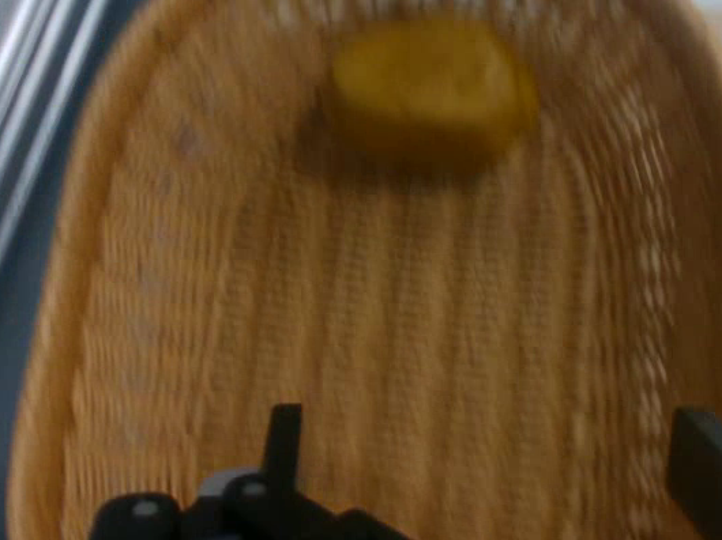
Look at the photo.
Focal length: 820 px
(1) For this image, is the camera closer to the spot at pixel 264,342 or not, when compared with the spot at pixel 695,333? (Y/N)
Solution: N.
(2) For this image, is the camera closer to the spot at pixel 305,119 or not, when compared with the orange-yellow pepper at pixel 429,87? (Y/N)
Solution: N.
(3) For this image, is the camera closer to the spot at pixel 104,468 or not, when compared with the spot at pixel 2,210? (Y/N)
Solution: Y.
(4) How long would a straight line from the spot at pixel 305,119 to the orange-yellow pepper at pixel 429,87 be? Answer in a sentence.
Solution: The direct distance between the spot at pixel 305,119 and the orange-yellow pepper at pixel 429,87 works out to 80 mm.
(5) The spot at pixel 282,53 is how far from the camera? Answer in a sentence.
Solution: Relative to the camera, the spot at pixel 282,53 sits at a depth of 399 mm.
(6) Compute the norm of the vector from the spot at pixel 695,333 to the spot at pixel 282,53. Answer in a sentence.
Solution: The straight-line distance between the spot at pixel 695,333 and the spot at pixel 282,53 is 225 mm.
